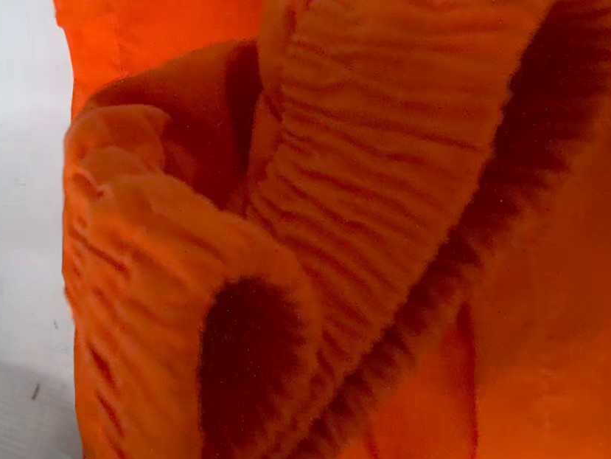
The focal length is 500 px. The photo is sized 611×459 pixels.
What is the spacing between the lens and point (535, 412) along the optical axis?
0.143 m

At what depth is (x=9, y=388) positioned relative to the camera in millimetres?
219

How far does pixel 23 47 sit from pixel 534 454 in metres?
0.231

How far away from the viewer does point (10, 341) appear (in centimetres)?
21.7

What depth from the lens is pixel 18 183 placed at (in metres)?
0.208

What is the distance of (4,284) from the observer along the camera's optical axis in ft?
0.705

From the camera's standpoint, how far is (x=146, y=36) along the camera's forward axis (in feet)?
0.573

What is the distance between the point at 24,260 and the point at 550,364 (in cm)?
19.9

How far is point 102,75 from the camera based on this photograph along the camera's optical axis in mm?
181

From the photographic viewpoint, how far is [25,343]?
21.6 cm

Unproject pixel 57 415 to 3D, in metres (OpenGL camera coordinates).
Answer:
(-0.113, -0.079, -0.217)

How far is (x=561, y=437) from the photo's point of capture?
144 millimetres

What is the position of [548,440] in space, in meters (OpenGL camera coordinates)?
(0.056, -0.046, -0.144)

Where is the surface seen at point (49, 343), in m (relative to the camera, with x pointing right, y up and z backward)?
(-0.116, -0.049, -0.214)
